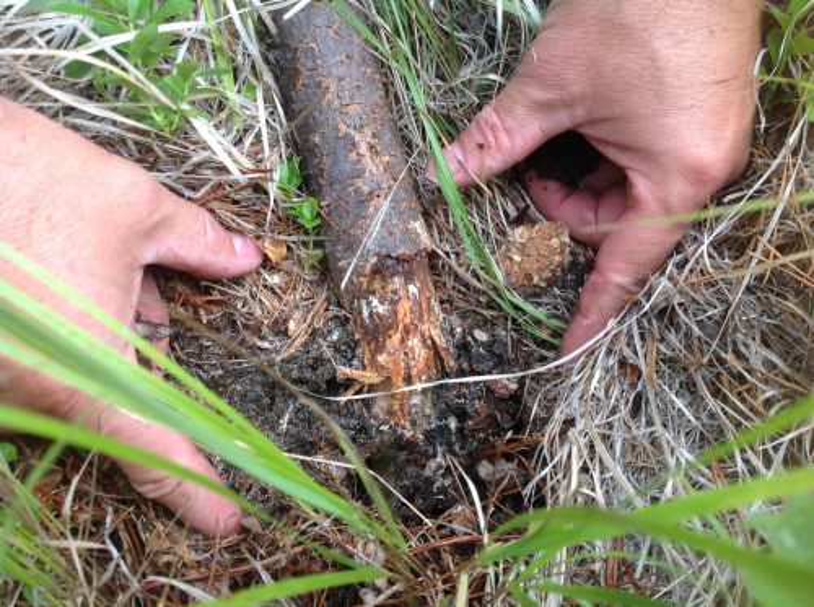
* **the soil debris seen at 534,256 width:** 1.2 inches.
* **camera depth of the soil debris seen at 534,256:** 19.7 inches.
